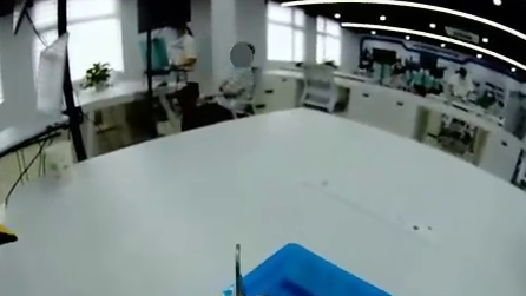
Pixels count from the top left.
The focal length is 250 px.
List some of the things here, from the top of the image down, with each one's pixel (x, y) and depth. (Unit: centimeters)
green potted plant: [98, 76]; 246.2 cm
white office chair: [321, 91]; 263.4 cm
white cabinet: [280, 92]; 313.5 cm
white cabinet: [396, 113]; 202.9 cm

